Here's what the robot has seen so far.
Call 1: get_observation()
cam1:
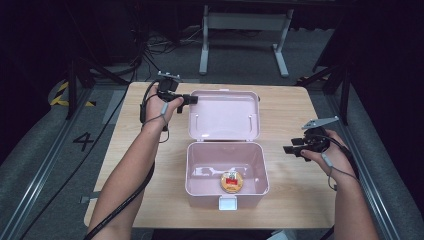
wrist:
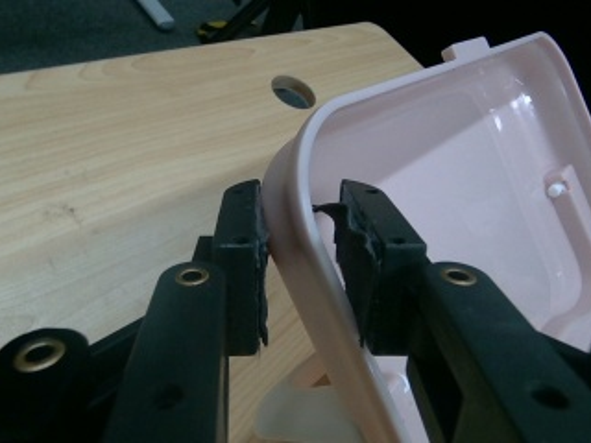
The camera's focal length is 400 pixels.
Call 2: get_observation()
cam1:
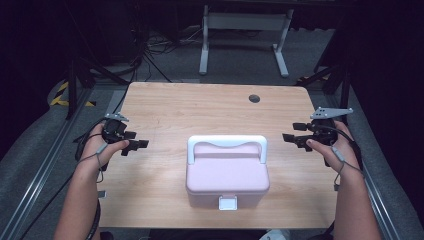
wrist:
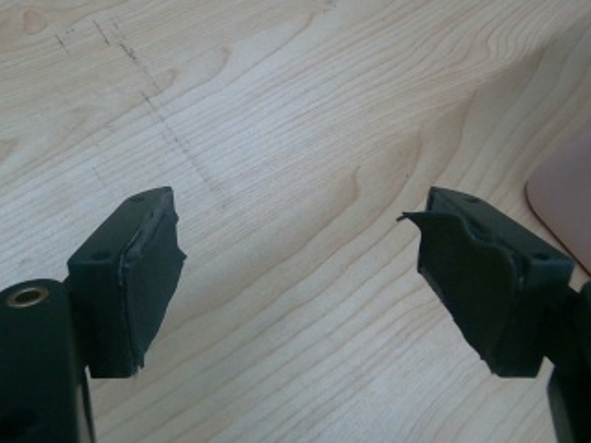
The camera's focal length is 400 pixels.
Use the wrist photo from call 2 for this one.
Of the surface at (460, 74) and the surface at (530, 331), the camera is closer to the surface at (530, 331).
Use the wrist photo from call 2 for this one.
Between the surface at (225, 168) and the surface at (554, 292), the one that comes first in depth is the surface at (554, 292).
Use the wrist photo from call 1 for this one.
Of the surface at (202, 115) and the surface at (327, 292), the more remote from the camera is the surface at (202, 115).
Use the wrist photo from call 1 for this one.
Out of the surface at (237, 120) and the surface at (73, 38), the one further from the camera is the surface at (73, 38).
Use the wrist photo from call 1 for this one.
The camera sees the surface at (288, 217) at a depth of 10.4 centimeters.
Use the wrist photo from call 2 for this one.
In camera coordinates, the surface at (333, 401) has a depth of 16.9 centimeters.
